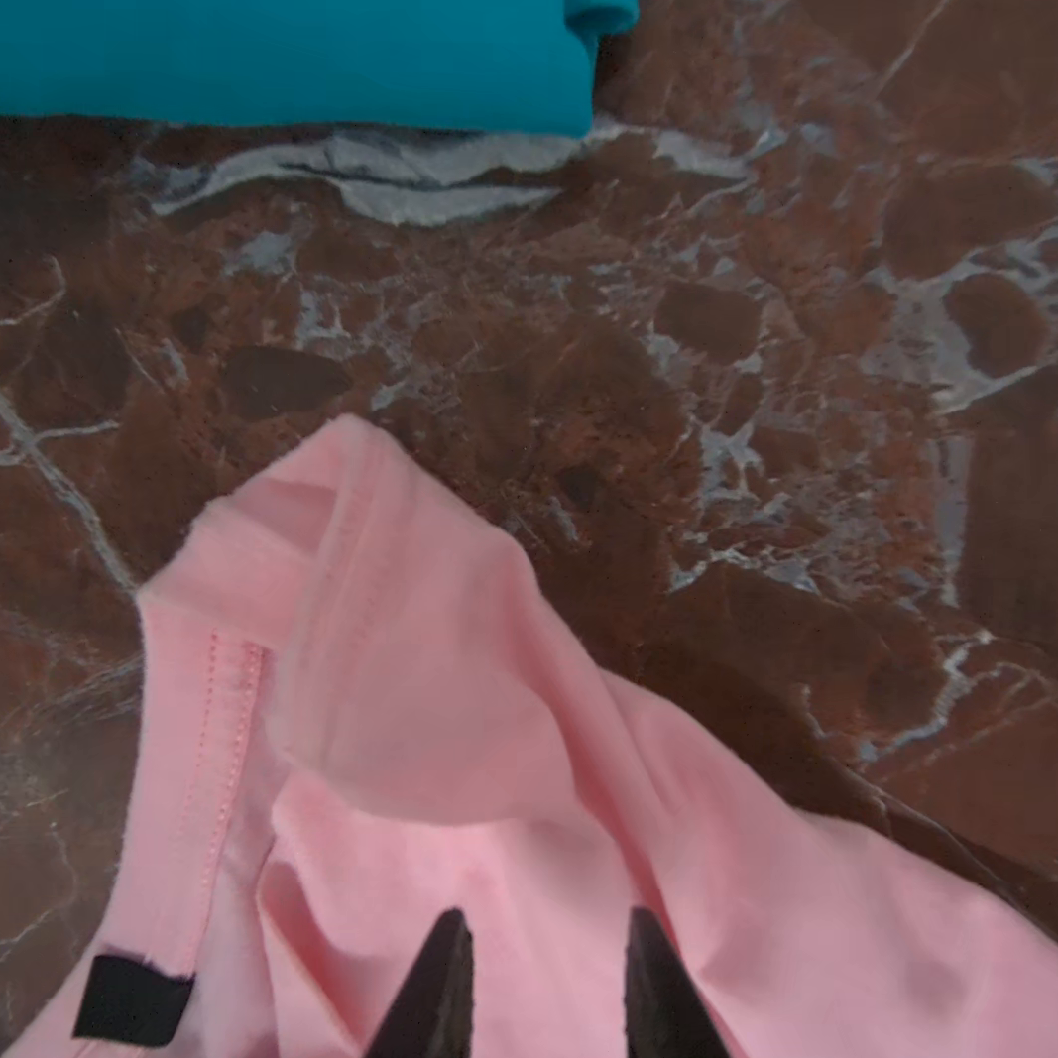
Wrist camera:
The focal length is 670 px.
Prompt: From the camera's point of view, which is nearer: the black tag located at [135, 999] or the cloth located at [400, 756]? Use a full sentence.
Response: Of the black tag located at [135, 999] and the cloth located at [400, 756], the lower depth value goes to the cloth.

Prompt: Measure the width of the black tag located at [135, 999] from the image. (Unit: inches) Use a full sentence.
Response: A grasp on the black tag located at [135, 999] requires a jaw opening of about 0.8 in.

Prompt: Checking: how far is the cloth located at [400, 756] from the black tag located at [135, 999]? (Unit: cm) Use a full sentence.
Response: Measured in 3D, the distance from the cloth located at [400, 756] to the black tag located at [135, 999] is 9.1 cm.

